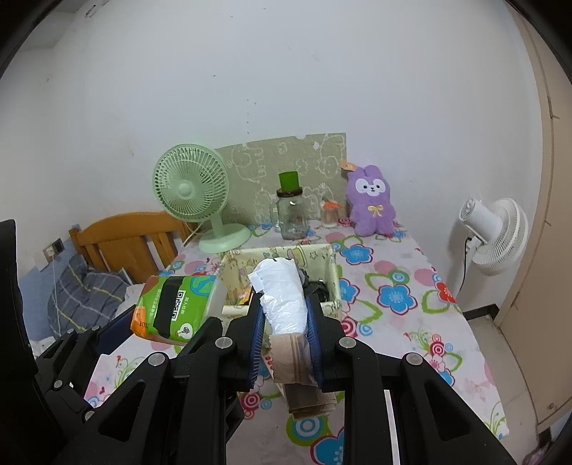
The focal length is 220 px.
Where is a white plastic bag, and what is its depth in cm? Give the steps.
Location: (275, 277)
Edge pixels: (260, 302), (303, 291)
Apparent span = sqrt((303 - 260)**2 + (302 - 291)**2) = 44 px
Actual span ~ 2.3 cm
Depth = focal length * actual span / apparent span = 220 * 2.3 / 44 = 11.5 cm
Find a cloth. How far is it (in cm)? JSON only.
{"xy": [398, 306], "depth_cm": 35.5}
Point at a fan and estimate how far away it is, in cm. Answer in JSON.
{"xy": [189, 176], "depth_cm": 47.9}
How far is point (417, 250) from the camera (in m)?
0.495
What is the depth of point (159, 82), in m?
0.536
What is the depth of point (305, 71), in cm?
51.6
